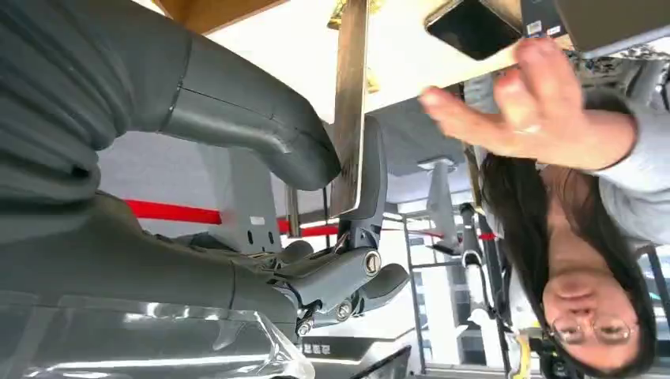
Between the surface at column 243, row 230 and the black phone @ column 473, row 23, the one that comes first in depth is the black phone @ column 473, row 23.
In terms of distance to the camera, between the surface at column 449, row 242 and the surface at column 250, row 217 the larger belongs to the surface at column 449, row 242.
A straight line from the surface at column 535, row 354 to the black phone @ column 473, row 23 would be 1.6 meters long.
